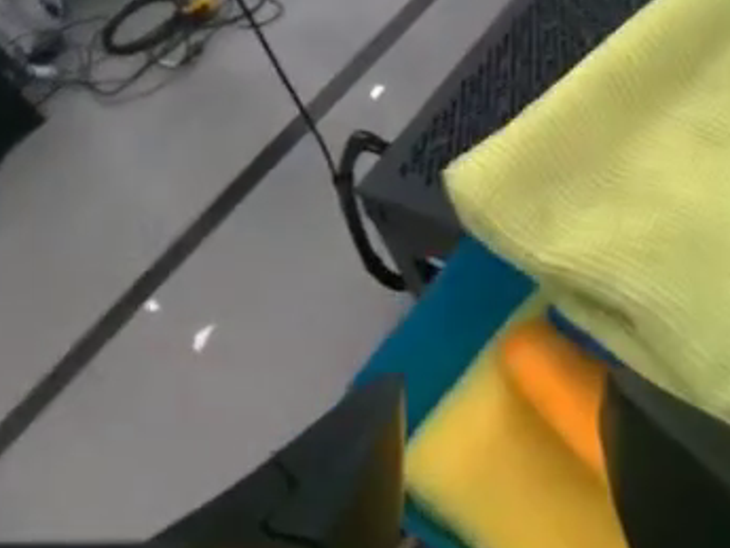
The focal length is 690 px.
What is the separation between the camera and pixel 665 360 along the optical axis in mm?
141

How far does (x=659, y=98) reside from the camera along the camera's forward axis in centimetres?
15.8

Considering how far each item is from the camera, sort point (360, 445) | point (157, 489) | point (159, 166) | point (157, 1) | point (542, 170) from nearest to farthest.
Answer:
point (360, 445)
point (542, 170)
point (157, 489)
point (159, 166)
point (157, 1)

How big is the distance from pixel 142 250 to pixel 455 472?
1627 millimetres

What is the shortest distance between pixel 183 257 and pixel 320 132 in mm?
448

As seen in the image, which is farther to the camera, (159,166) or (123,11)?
(123,11)

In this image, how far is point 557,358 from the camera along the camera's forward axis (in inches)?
6.38

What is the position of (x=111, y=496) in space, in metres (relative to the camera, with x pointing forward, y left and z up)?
(1.324, 0.468, -0.415)

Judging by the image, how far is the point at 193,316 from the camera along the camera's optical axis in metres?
1.513

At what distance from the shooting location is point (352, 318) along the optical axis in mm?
1362

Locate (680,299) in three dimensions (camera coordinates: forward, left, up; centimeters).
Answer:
(14.0, -6.8, -0.5)

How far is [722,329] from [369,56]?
178.7cm

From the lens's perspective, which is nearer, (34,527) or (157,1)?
(34,527)

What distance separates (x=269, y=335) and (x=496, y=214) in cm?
128.4

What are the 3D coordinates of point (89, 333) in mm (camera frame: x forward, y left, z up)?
(1591, 603, -133)

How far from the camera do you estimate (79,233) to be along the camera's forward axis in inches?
71.26

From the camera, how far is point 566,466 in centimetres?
15.7

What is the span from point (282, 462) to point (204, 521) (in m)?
0.013

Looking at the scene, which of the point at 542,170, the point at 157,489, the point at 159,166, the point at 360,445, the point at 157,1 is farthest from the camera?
the point at 157,1

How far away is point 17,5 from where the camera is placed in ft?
8.291

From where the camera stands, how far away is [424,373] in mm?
172

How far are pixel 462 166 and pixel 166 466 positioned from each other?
128.7 cm

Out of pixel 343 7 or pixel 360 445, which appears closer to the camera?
pixel 360 445
